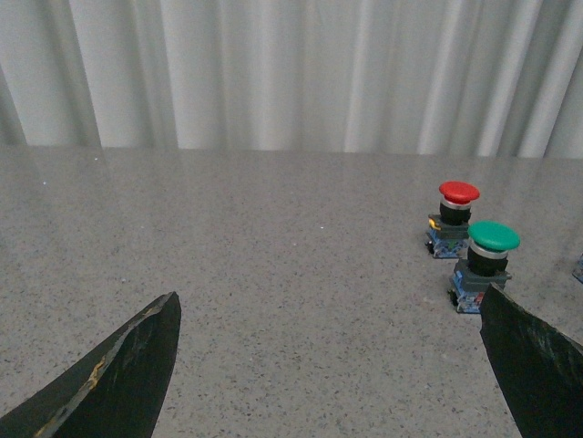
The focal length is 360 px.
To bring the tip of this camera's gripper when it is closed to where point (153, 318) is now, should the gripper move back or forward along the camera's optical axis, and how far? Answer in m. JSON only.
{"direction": "back", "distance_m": 0.019}

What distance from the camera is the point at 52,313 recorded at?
30.6 centimetres

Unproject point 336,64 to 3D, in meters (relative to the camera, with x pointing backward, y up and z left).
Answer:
(-0.621, 0.274, -0.078)

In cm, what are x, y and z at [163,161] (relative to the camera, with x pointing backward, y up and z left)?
(-64.1, 11.2, 22.5)

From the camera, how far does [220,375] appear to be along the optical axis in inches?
10.02

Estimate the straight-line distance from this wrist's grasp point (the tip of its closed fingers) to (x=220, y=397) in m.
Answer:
0.175

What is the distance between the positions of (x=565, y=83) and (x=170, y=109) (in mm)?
688

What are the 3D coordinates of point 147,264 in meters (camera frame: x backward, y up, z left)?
(-0.370, -0.040, 0.147)

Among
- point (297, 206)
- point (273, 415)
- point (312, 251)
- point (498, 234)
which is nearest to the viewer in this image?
point (273, 415)

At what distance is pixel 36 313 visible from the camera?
306 millimetres

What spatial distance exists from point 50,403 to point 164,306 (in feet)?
0.099

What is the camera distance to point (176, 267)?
1.195 ft

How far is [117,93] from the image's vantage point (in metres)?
0.656

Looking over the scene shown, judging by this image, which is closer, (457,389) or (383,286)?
(457,389)

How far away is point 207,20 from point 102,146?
0.308 metres

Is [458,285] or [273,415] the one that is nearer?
[273,415]

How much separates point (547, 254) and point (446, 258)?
0.116 meters

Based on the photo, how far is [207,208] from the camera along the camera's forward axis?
18.89 inches

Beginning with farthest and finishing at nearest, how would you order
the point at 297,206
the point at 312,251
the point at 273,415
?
1. the point at 297,206
2. the point at 312,251
3. the point at 273,415

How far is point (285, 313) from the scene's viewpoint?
1.017 feet

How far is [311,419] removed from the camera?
0.227 meters

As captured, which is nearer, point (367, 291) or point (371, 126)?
point (367, 291)

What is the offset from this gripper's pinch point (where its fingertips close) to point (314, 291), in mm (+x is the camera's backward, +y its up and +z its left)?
(-234, -40, -13)

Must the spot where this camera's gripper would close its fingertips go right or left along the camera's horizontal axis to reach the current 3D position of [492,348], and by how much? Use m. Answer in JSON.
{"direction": "right", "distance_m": 0.043}

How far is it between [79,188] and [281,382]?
445 millimetres

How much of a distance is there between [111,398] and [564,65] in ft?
2.554

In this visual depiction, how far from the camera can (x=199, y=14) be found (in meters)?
0.594
